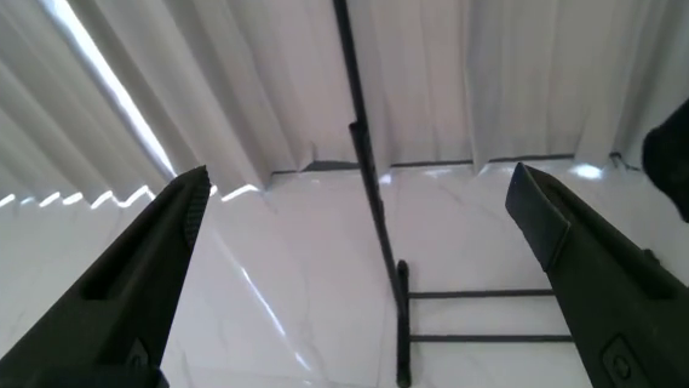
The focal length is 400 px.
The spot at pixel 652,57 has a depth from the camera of 1.2 metres.
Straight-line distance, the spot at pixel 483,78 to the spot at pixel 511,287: 0.7 metres.
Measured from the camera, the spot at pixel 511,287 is 1.2 metres away.
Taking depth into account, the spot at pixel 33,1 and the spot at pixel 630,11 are 1.8 metres apart.
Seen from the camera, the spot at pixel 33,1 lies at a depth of 1.2 metres.
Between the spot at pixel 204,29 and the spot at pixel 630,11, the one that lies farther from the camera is the spot at pixel 204,29.
